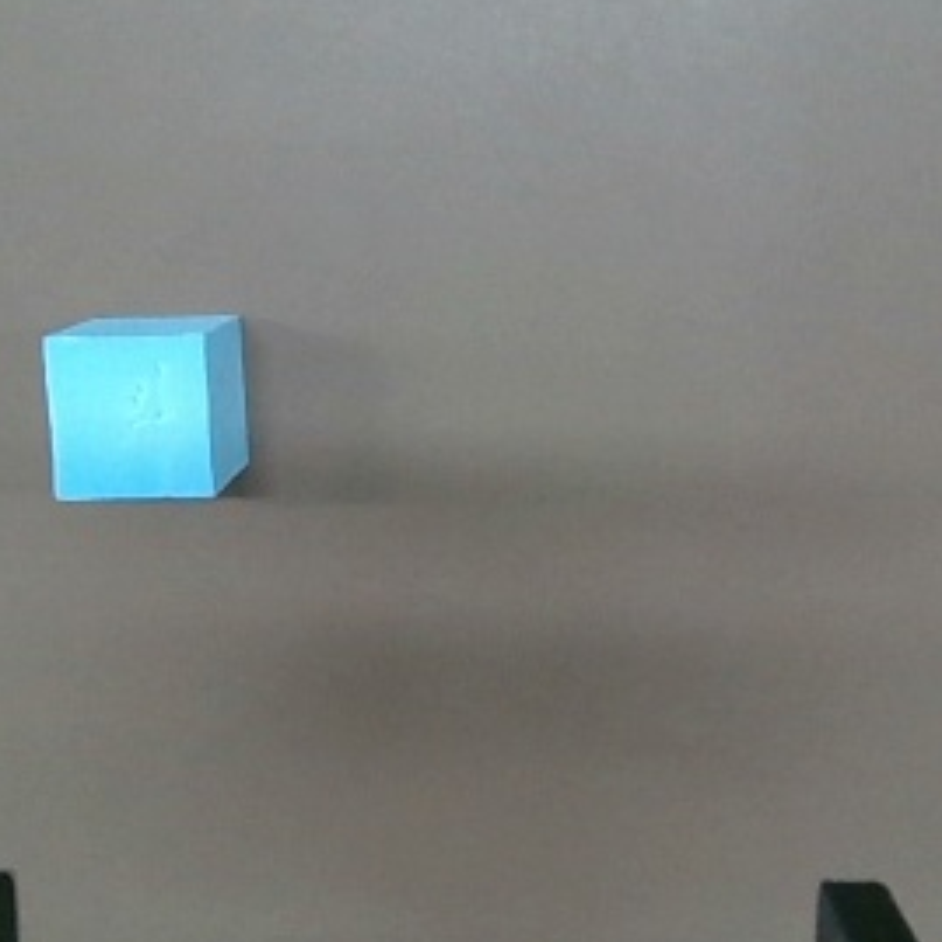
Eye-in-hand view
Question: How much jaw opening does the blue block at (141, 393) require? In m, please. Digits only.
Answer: 0.070

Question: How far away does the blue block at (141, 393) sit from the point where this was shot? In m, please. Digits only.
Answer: 0.490

